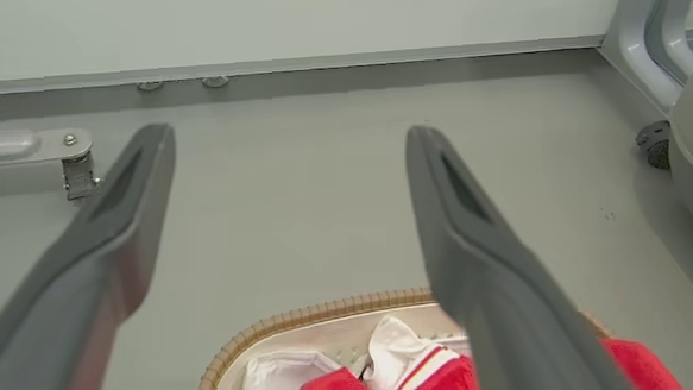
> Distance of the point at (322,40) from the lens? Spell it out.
Seven hundred thirty-six millimetres
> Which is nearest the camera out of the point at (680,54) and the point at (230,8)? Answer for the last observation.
The point at (230,8)
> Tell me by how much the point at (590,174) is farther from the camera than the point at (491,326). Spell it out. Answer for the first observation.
Six hundred eighty-seven millimetres
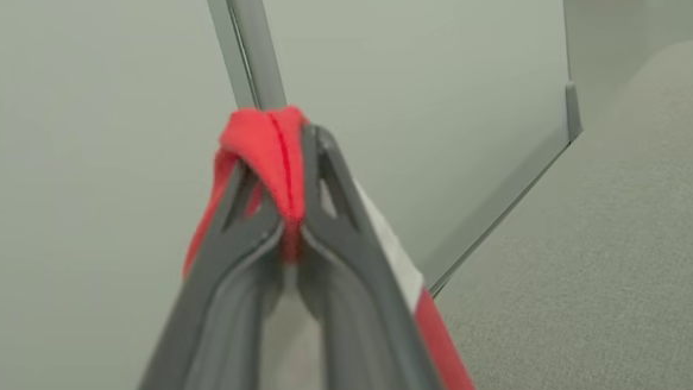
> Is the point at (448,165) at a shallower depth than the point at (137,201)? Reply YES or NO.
NO
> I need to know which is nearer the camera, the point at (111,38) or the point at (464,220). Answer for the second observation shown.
The point at (111,38)
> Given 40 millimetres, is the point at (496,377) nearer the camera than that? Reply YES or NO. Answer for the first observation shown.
NO
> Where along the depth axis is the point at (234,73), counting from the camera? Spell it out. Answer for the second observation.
Seven hundred thirty-two millimetres
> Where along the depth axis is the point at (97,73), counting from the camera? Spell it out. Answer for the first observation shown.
Six hundred eighty-five millimetres
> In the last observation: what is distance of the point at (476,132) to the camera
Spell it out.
One thousand two hundred twenty-two millimetres
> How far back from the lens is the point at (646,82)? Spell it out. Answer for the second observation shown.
One thousand one hundred eight millimetres
